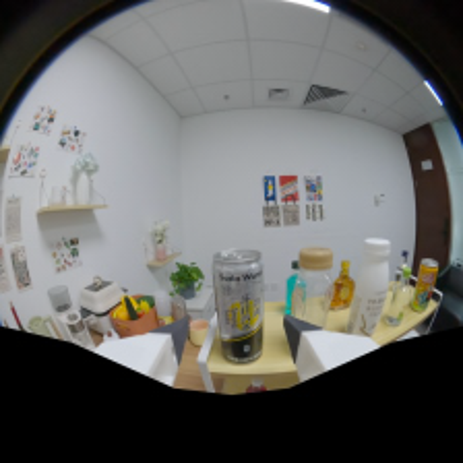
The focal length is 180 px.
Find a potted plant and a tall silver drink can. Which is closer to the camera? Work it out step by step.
Potted plant: pixel (187, 278), depth ~ 136.4 cm
Tall silver drink can: pixel (238, 304), depth ~ 17.0 cm
Compare the depths: 17.0 < 136.4
Closer to the camera: tall silver drink can
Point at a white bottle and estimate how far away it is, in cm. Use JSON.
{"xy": [375, 278], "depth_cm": 15.9}
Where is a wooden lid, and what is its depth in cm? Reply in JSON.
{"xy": [315, 259], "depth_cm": 16.7}
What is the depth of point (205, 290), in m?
1.532
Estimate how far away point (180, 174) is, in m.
2.020
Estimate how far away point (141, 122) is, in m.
1.131
